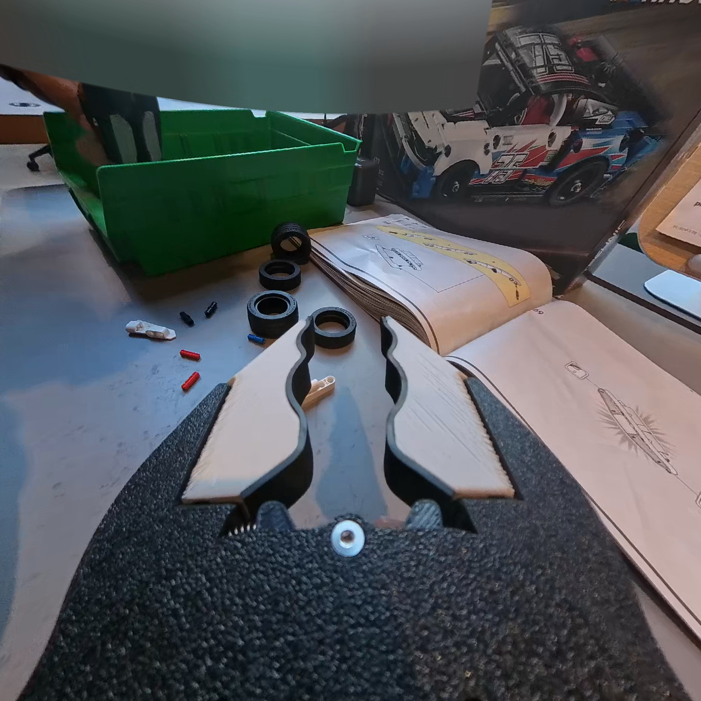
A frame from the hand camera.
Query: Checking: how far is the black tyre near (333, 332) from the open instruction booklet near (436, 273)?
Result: roughly 116 mm
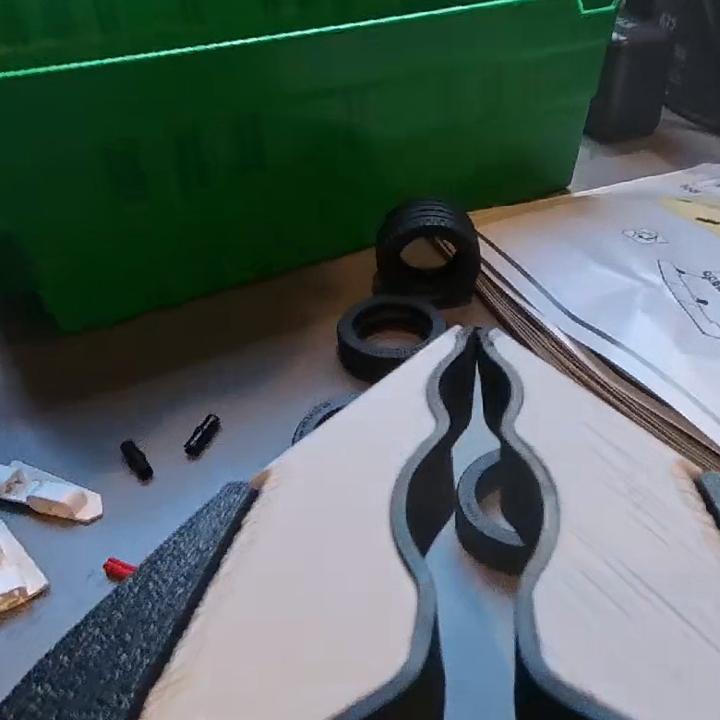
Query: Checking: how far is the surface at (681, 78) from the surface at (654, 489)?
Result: roughly 466 mm
